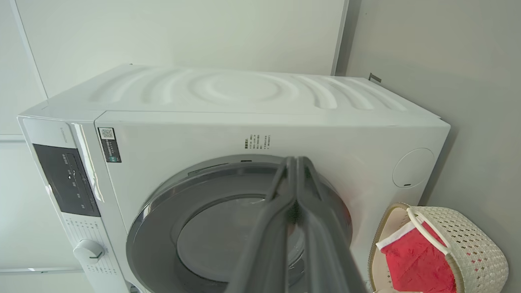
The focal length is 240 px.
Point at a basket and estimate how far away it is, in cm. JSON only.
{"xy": [477, 260], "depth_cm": 40.0}
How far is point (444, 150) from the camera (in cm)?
58.5
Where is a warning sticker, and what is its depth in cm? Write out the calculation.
Pixel: (258, 141)
Edge pixels: (244, 142), (270, 142)
Size in pixels = 270 - 244 = 26 px
True size ≈ 4.6 cm
Distance = focal length · true size / size in pixels = 240 · 4.6 / 26 = 42.5 cm
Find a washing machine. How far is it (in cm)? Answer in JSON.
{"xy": [160, 142], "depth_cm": 40.5}
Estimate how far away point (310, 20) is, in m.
0.90
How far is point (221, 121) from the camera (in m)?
0.42
